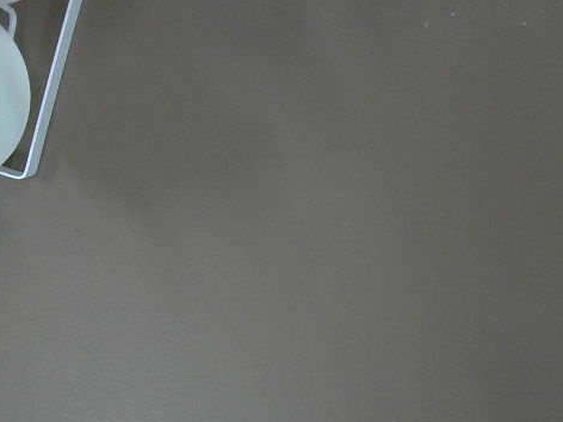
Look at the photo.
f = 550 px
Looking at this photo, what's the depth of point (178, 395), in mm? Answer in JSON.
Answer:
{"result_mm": 345}
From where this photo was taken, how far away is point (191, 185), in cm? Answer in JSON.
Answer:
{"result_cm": 32.5}
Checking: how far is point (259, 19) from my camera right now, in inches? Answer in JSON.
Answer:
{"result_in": 12.3}
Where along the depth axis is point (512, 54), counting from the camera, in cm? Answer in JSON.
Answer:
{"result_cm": 31.9}
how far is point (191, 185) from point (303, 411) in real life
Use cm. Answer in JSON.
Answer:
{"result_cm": 16.0}
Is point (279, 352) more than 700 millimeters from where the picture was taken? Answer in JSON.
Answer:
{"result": false}
